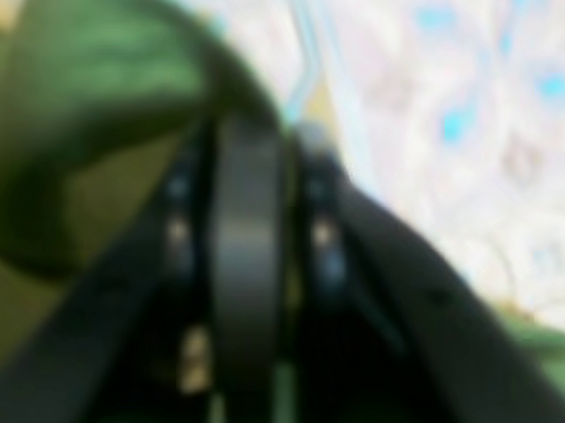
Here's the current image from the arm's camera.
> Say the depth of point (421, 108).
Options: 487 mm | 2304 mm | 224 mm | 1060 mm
224 mm
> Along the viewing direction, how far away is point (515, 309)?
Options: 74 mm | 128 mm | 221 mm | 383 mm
221 mm
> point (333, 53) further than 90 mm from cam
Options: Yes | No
Yes
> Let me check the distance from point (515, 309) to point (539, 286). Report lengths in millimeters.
9 mm.
